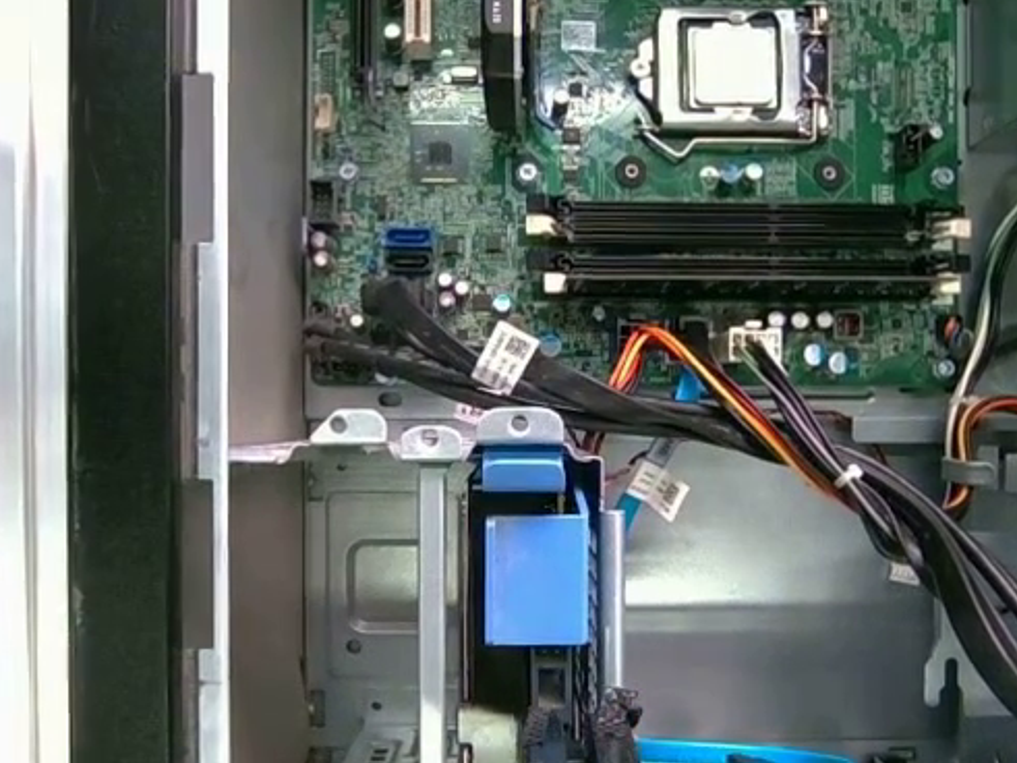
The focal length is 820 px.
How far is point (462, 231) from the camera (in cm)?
30.4
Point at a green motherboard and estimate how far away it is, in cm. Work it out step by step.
Location: (409, 154)
Opposite edges: (309, 154), (957, 154)
Span in the image = 957 − 309 = 648 px
Real span ≈ 24.4 cm
Depth = focal length × real span ÷ span in the image = 820 × 24.4 ÷ 648 = 30.9 cm
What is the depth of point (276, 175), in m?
0.266
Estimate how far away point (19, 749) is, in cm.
32.2
